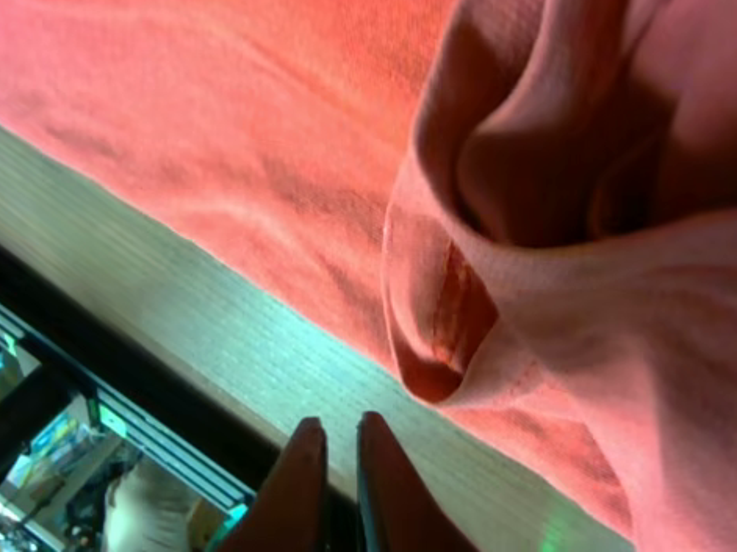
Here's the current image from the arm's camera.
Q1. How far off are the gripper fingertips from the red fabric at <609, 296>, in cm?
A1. 5.5

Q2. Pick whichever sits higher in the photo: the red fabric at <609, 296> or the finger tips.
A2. the red fabric at <609, 296>

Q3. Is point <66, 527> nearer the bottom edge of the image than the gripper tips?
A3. yes

